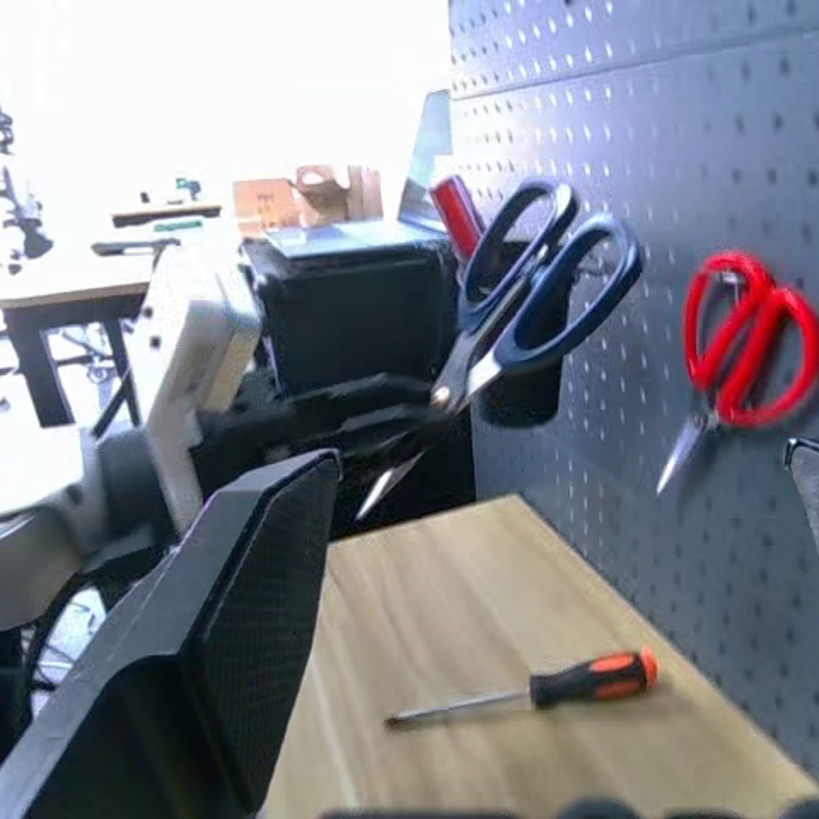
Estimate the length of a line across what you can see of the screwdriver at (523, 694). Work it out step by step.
True span: about 18.2 cm
Opposite edges: (385, 722), (656, 668)
Apparent span = sqrt((656 - 385)^2 + (722 - 668)^2) = 276 px
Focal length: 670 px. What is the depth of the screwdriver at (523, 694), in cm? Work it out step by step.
Distance from the camera = focal length * true span / apparent span = 670 * 18.2 / 276 = 44.2 cm
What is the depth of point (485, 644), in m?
0.486
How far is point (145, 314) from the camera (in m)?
0.247
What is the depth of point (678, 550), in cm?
49.6
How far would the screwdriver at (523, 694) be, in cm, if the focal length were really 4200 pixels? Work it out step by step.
Distance from the camera = focal length * true span / apparent span = 4200 * 18.2 / 276 = 277.0 cm
